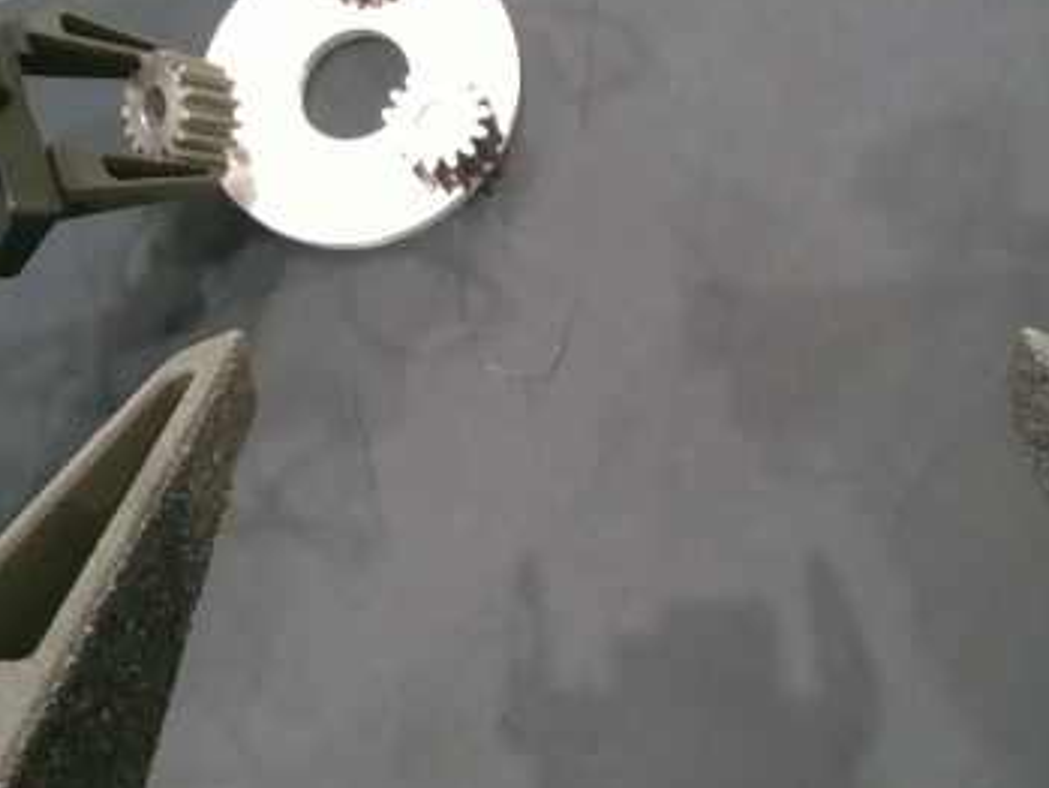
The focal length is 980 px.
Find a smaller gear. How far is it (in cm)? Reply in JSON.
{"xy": [443, 121], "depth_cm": 37.2}
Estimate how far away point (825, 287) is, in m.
0.36
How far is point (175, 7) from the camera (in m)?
0.43
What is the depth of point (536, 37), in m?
0.40
